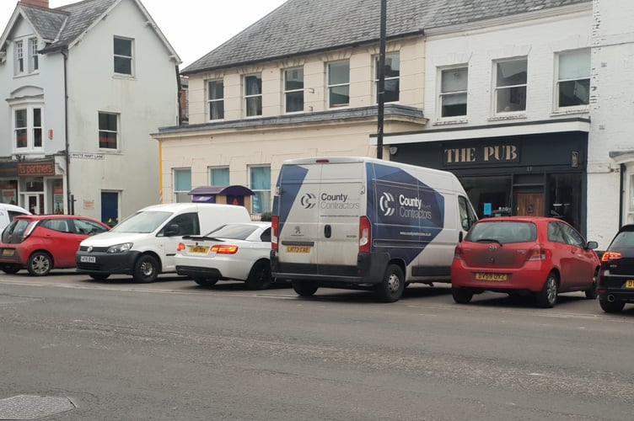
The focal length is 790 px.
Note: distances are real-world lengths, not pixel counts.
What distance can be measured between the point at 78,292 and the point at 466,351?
8963mm

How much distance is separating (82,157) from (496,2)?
64.6 feet

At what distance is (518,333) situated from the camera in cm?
1045

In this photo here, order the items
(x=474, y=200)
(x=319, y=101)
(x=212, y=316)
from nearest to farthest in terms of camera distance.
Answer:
(x=212, y=316) < (x=474, y=200) < (x=319, y=101)

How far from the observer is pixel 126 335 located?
32.3 ft

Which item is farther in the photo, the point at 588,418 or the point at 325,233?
the point at 325,233

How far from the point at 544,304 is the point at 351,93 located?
15.4 metres

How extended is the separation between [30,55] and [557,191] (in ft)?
83.5

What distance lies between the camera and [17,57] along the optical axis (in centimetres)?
3722

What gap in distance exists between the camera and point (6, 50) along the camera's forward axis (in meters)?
37.8

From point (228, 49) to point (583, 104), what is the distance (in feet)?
50.6

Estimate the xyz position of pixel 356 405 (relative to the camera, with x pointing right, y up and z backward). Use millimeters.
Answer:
(319, -1589, -6449)

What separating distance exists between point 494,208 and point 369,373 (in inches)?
671

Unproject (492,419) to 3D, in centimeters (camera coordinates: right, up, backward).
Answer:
(134, -160, -604)

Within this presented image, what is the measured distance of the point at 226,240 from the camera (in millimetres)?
16688

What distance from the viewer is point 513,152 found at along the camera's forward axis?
23.1 m

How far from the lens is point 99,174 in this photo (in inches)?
1423

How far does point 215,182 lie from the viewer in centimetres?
3119

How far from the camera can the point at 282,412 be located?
20.5 ft

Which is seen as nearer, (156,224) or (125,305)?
(125,305)

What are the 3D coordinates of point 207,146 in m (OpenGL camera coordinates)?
(-4.28, 2.50, -31.09)

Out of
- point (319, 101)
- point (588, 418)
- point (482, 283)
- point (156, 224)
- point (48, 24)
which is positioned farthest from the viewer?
point (48, 24)

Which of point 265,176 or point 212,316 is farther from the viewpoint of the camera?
point 265,176
